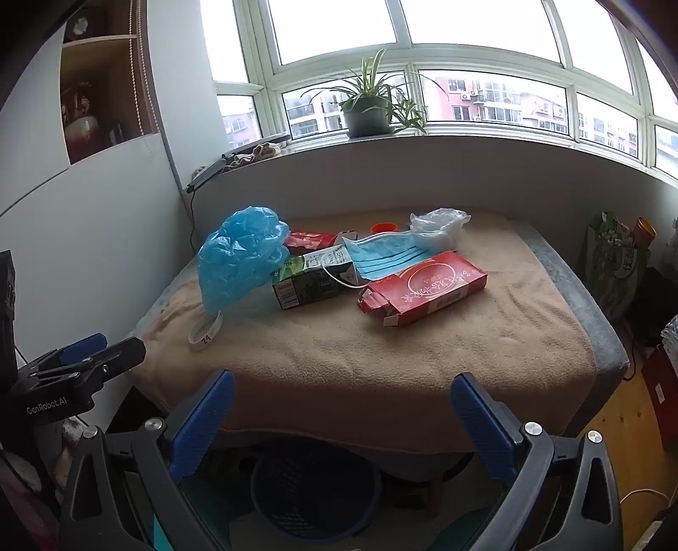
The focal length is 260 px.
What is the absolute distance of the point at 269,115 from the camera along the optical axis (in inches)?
40.50

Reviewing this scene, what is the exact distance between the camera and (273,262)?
32.5 centimetres

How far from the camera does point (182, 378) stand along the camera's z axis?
293mm

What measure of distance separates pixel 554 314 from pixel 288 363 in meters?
0.31

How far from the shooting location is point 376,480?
364 millimetres

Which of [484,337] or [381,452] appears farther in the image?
[381,452]

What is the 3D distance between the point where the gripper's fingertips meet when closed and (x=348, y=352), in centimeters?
13.3

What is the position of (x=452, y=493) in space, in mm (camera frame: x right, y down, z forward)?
(338, 604, 564)

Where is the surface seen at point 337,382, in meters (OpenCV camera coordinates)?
(-0.003, 0.084, 0.240)

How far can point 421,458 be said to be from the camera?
289 mm

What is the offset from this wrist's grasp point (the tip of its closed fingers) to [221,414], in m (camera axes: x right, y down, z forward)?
(-0.052, 0.015, -0.035)

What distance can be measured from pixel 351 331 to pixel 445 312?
10.7 cm

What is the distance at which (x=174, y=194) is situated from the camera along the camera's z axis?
1.924 feet

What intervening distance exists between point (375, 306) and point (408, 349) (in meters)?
0.06

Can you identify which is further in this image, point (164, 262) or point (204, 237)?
point (204, 237)

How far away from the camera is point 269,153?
0.59 metres

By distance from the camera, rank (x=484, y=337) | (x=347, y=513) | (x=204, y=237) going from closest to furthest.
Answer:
(x=484, y=337) → (x=347, y=513) → (x=204, y=237)

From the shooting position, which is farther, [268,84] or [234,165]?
[268,84]

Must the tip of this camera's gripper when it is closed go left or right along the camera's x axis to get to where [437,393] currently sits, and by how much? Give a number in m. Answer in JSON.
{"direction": "right", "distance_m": 0.085}

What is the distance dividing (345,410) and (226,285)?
0.20 meters

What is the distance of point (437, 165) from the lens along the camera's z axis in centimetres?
46.4

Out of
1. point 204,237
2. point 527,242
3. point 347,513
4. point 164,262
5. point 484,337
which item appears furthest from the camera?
point 204,237

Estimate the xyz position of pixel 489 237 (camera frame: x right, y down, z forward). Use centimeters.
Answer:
(26.0, -9.8, 39.8)

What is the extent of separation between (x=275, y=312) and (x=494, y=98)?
135.5cm

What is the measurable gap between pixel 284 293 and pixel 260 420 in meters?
0.17

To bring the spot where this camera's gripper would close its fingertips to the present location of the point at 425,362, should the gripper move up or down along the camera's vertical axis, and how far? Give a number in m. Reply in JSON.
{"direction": "down", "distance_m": 0.029}

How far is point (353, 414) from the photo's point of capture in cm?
24.5
